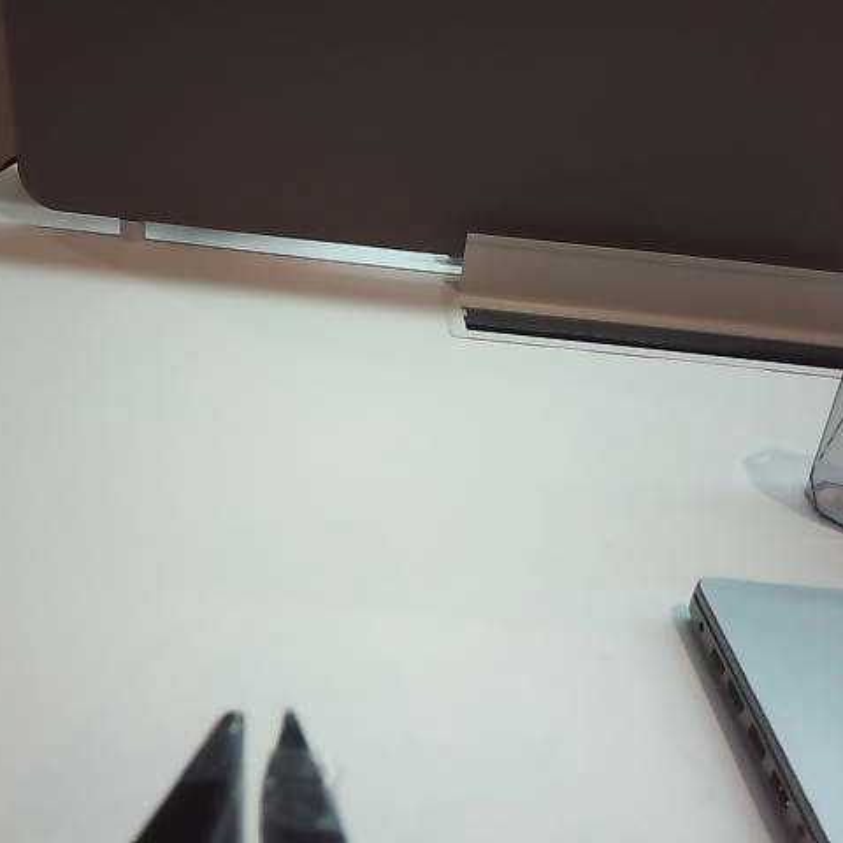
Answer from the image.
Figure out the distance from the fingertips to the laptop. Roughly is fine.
around 315 mm
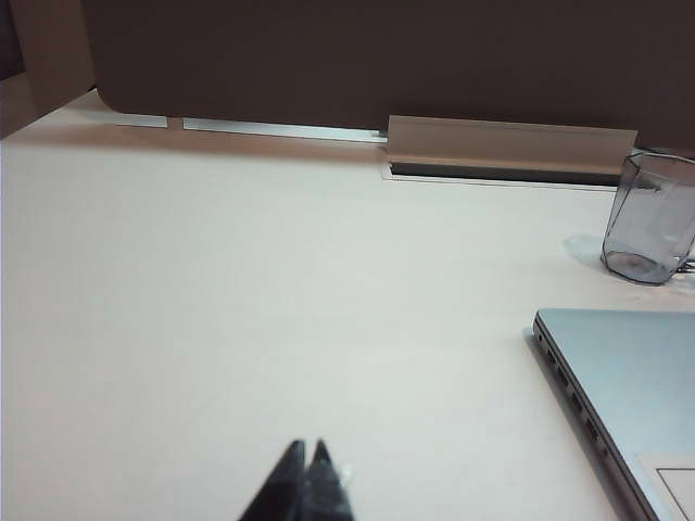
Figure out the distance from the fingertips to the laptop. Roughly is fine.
around 295 mm
